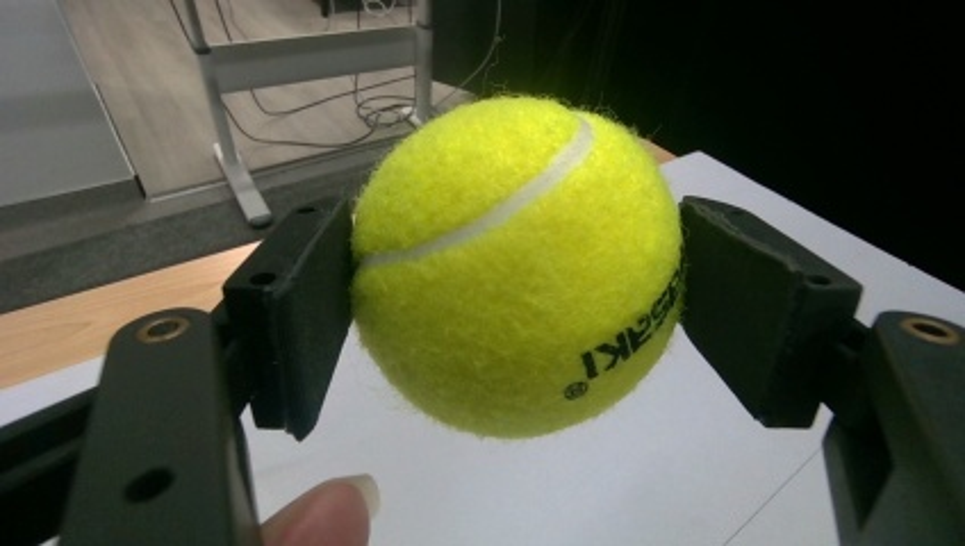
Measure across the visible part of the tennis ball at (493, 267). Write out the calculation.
Actual size ≈ 5.3 cm
Endpoints: (358, 267), (681, 267)
Size in pixels = 681 − 358 = 323 px
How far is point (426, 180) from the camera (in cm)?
7.5
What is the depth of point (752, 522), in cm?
27.4
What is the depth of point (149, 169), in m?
1.71
